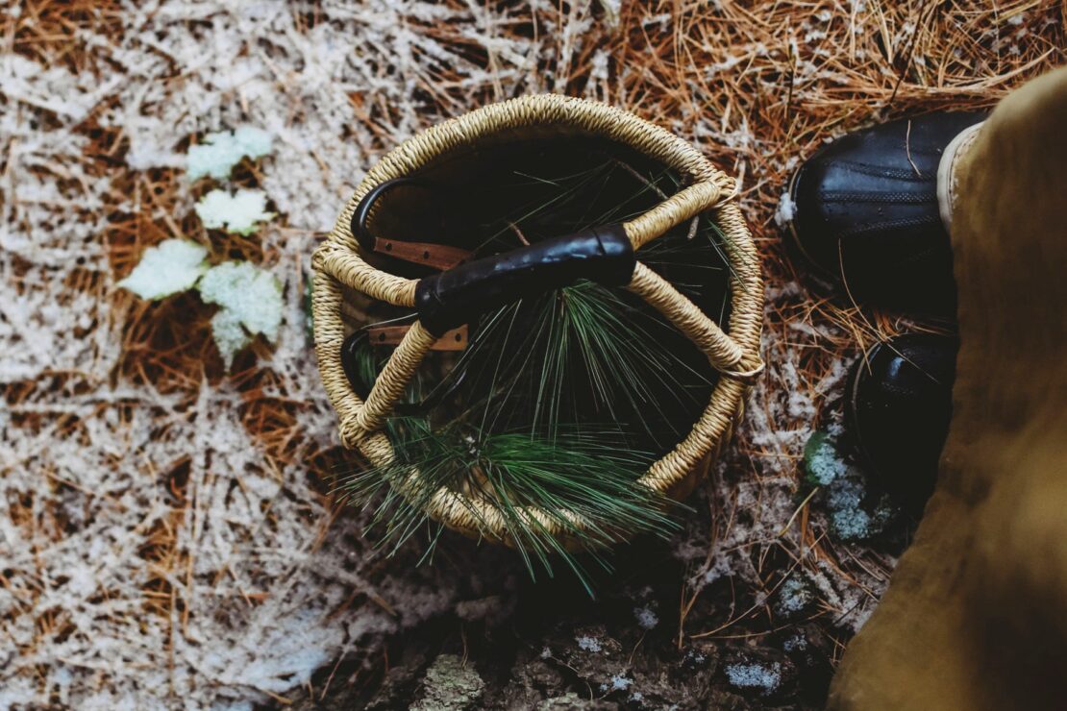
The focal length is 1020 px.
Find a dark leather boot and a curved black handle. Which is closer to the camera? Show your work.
Dark leather boot: pixel (880, 212), depth: about 72.1 cm
Curved black handle: pixel (524, 275), depth: about 55.7 cm
Compare the depths: 55.7 < 72.1
Closer to the camera: curved black handle
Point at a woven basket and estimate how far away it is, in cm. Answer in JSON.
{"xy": [642, 283], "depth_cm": 60.8}
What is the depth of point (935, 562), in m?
0.605
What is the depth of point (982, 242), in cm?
61.1
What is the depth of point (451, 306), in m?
0.573
